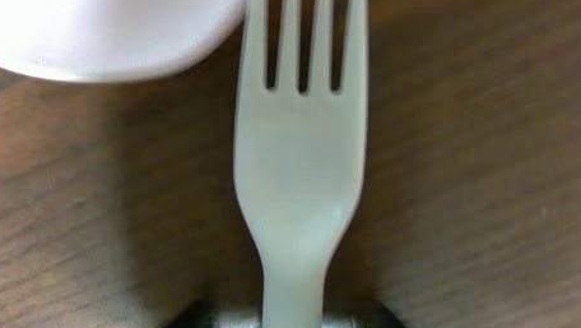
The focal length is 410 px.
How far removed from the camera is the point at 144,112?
87mm

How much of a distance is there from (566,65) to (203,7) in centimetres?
7.4

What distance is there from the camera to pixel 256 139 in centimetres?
8.3

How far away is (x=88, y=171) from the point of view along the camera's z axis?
0.090 meters

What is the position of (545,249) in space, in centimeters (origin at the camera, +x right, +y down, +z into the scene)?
(5.8, 1.9, 9.3)

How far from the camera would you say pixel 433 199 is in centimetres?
9.0

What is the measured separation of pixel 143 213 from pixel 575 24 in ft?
0.321

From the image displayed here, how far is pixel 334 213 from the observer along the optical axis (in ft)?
0.271

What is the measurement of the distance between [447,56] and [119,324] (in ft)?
0.314

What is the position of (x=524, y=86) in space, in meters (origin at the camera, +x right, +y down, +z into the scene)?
(0.048, -0.016, 0.085)

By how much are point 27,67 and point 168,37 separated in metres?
0.029

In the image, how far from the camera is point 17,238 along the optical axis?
0.305 ft

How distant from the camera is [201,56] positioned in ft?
0.277

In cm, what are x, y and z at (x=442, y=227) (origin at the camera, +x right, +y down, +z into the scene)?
(3.4, 1.4, 9.2)

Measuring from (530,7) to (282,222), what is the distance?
65mm

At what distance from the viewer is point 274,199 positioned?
0.083 meters

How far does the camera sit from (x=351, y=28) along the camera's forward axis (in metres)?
0.083
